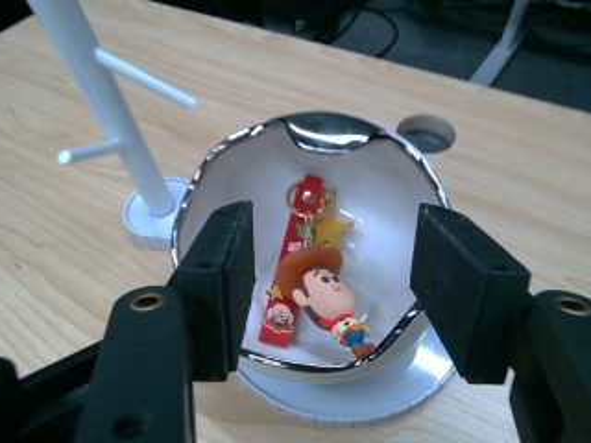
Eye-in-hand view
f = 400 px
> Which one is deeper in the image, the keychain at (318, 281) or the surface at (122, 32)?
surface at (122, 32)
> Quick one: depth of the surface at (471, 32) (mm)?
1551
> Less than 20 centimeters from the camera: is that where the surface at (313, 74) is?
nope
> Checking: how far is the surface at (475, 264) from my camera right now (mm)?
76
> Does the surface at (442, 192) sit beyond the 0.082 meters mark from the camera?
yep
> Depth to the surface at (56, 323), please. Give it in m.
0.268
